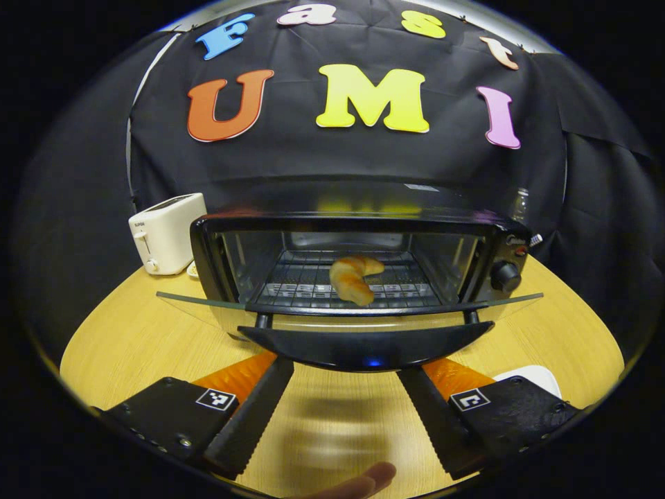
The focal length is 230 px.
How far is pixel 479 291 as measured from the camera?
0.177 m

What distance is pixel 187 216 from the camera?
423 millimetres

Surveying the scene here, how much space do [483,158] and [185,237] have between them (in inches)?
33.67

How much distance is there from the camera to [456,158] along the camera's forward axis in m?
0.532

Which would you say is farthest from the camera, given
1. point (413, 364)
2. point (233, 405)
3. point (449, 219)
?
point (449, 219)

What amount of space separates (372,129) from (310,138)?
0.170 meters

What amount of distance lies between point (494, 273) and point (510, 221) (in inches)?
2.41

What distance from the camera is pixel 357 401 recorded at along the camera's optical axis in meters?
0.175

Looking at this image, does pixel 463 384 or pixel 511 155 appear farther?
pixel 511 155

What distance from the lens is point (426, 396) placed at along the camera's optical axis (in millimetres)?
76

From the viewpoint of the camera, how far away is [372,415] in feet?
0.516

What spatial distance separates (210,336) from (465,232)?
1.102 ft

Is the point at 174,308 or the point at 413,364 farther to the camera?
the point at 174,308

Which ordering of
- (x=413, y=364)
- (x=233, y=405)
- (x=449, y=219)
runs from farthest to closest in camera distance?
(x=449, y=219), (x=413, y=364), (x=233, y=405)

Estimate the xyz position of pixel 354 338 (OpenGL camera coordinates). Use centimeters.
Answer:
(1.0, -5.0, -10.0)

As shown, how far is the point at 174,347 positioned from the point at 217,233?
221 mm

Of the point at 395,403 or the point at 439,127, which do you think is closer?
the point at 395,403

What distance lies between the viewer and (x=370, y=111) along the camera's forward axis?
49.2cm

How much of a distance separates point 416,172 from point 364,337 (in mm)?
594

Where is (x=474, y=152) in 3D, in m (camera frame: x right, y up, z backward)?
(0.427, 0.344, -0.516)

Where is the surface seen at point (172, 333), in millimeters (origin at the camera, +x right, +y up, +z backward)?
(-249, -141, -249)

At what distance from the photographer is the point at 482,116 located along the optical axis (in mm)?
454

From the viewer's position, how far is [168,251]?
36.4 cm
